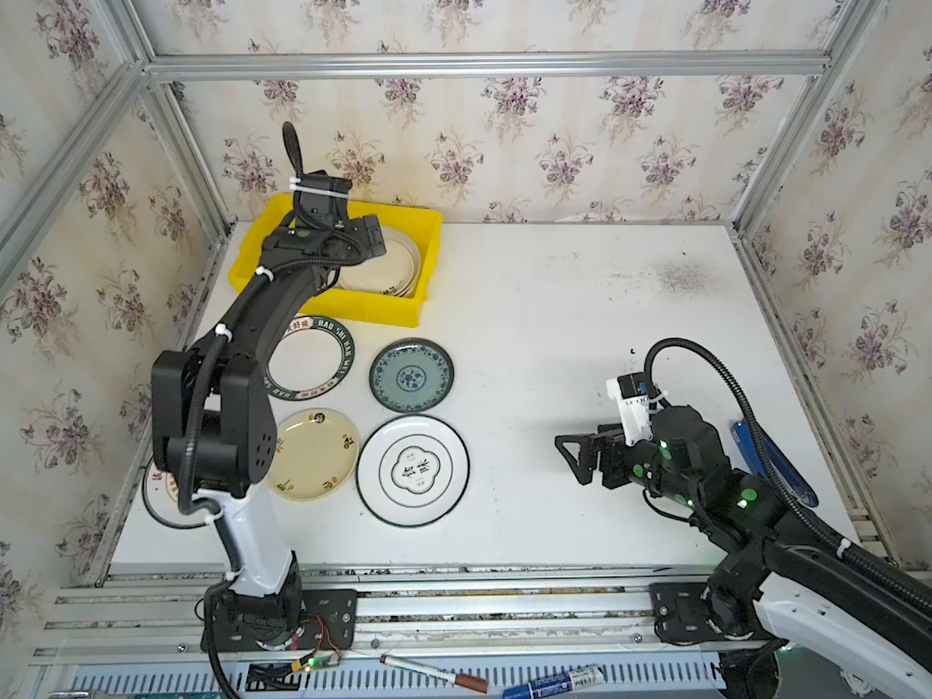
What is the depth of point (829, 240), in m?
1.031
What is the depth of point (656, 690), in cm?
70.4
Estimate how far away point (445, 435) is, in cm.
90.6
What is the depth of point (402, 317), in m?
1.055
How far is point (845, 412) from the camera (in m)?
0.985
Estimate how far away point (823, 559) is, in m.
0.530
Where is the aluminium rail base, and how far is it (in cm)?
(492, 627), 74.0 cm
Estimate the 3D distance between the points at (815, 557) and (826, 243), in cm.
69.7
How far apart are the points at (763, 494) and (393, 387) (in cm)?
58.9
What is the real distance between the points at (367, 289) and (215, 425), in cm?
58.3
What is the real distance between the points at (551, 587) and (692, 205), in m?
0.879
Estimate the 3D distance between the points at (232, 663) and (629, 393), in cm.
61.8
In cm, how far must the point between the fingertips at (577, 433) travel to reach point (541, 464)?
9.3
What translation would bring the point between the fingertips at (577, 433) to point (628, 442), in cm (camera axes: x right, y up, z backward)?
4.9, 1.5, 9.1
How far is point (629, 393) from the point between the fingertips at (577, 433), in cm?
12.9
